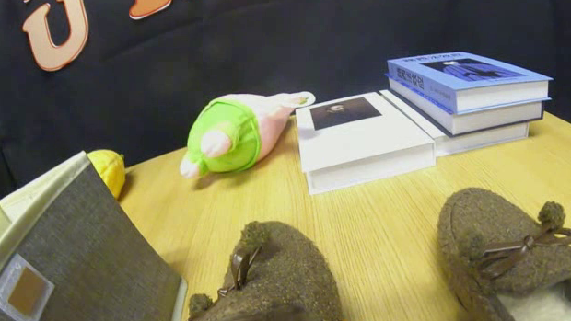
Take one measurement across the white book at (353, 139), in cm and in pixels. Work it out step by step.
True size: about 16.1 cm
Edges: (300, 152), (416, 125)
Size in pixels = sqrt((416 - 300)^2 + (152 - 125)^2) = 119 px
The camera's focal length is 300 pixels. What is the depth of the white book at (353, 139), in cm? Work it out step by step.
Distance = focal length * true size / size in pixels = 300 * 16.1 / 119 = 40.6 cm
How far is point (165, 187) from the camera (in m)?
0.485
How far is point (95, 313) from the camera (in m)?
0.133
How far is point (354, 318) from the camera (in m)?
0.204
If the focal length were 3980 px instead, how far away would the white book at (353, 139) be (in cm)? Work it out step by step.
Distance = focal length * true size / size in pixels = 3980 * 16.1 / 119 = 538.5 cm
